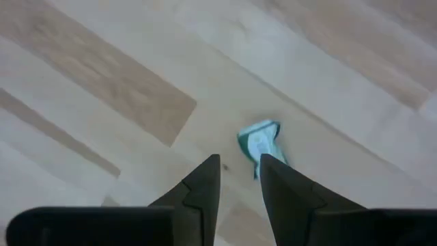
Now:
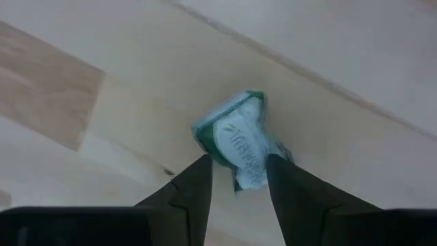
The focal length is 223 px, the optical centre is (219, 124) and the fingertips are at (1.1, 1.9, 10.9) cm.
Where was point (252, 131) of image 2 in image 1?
[269, 142]
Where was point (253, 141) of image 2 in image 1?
[269, 148]
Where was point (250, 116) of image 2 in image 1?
[269, 134]
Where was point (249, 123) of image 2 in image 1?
[268, 138]
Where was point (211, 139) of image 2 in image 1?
[245, 143]
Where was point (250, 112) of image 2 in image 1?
[270, 132]
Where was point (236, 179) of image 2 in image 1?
[255, 170]
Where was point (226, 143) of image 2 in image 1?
[253, 147]
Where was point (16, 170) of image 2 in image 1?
[130, 155]
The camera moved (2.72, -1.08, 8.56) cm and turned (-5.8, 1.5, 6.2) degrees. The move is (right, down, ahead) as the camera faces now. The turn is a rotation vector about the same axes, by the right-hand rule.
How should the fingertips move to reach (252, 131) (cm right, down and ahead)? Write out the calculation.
In image 1: (269, 142)
Lens distortion: small, but the point shifts too little to triangulate reliably
Depth ≈ 9.4 cm
Right of the camera = (x − centre x) × depth ÷ focal length = (252 − 219) × 9.4 ÷ 223 = 1.4 cm
Down from the camera = (y − centre y) × depth ÷ focal length = (131 − 124) × 9.4 ÷ 223 = 0.3 cm
Offset = (right, down, depth) − fingertips = (1.4, 0.3, 9.4) − (1.1, 1.9, 10.9) = (0.3, -1.6, -1.5) cm
Would closing now pinch that exact spot? no
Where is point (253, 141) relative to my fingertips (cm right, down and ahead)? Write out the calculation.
In image 1: (269, 148)
Lens distortion: small
Without the rotation = (269, 148) rotated by (5.8, -1.5, -6.2) degrees = (264, 120)
Shift in y = 120 − 141 = -21 px
Pixels from centre = 120 − 124 = -4 px
Depth = (focal length × move down − pixels from centre × move ahead) ÷ shift = (223 × (-1.08) − (-4) × 8.56) ÷ (-21) = (-240.84 − (-34.24)) ÷ (-21) = -206.6 ÷ (-21) = 9.8 cm
Right of the camera = (x − centre x) × depth ÷ focal length = (253 − 219) × 9.8 ÷ 223 = 1.5 cm
Down from the camera = (y − centre y) × depth ÷ focal length = (141 − 124) × 9.8 ÷ 223 = 0.7 cm
Offset = (right, down, depth) − fingertips = (1.5, 0.7, 9.8) − (1.1, 1.9, 10.9) = (0.4, -1.2, -1.1) cm
Would closing now pinch that exact spot? maybe
